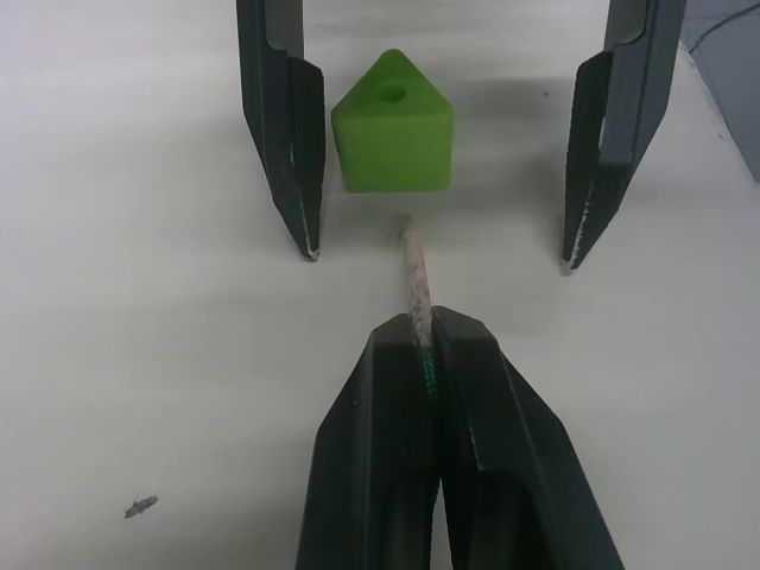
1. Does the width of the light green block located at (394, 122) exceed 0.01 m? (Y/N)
Y
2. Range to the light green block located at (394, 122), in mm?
119 mm
